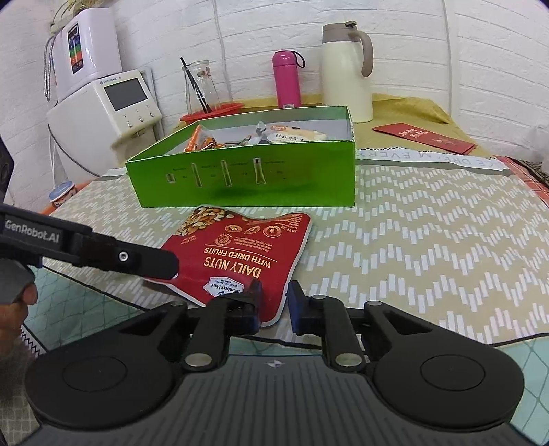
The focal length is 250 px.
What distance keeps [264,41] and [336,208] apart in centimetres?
62.1

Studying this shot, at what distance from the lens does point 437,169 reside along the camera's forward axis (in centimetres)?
29.9

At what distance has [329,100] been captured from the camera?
22.30 inches

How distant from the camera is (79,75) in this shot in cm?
54.7

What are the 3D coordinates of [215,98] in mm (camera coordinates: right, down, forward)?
(-164, -343, 632)

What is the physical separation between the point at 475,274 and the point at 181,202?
1.025 feet

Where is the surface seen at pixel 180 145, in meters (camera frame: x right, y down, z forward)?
(-0.161, -0.131, 0.399)

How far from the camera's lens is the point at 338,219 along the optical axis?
0.235 m

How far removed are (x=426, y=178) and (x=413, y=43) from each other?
20.14 inches

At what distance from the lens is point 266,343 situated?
0.460 ft

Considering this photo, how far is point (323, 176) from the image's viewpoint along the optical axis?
236mm

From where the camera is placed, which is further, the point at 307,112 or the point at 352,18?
the point at 352,18

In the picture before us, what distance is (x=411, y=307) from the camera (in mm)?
142

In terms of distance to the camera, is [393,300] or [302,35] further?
[302,35]

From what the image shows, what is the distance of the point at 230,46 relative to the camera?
2.057 ft

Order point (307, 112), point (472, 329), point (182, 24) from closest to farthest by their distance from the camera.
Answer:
point (472, 329) < point (307, 112) < point (182, 24)

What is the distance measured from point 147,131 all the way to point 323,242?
32.40 inches

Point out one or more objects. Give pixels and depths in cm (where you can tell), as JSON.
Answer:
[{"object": "pouch", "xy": [240, 254], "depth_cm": 18.5}, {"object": "white water dispenser", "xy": [103, 103]}, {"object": "pink bottle", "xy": [287, 79], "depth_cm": 58.8}, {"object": "red envelope", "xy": [425, 137], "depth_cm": 41.9}, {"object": "cream thermos jug", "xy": [347, 72], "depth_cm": 50.3}, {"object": "green box", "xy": [247, 178], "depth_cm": 25.6}]
